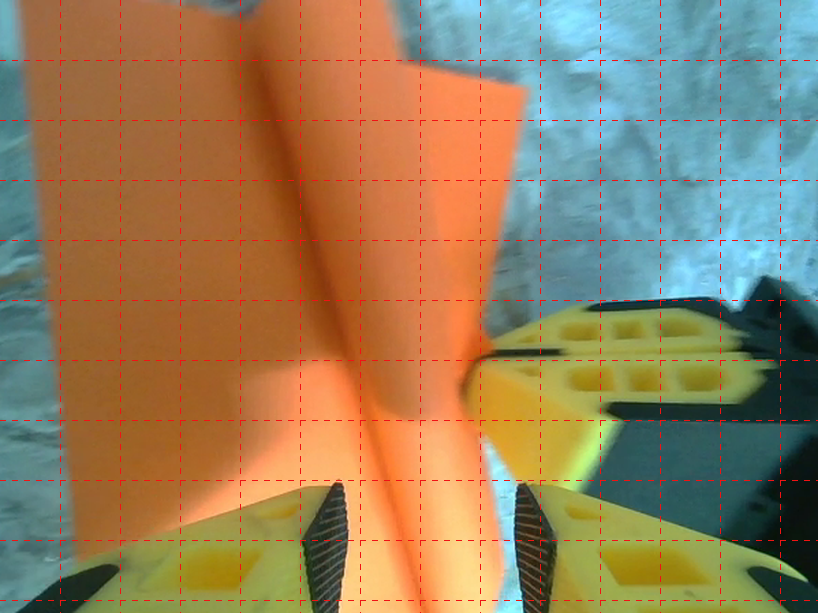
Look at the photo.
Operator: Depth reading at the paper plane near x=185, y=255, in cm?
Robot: 8.0 centimeters
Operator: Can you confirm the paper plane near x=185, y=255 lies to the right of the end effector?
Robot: no
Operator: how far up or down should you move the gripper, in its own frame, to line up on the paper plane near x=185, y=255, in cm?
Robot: up 4.5 centimeters
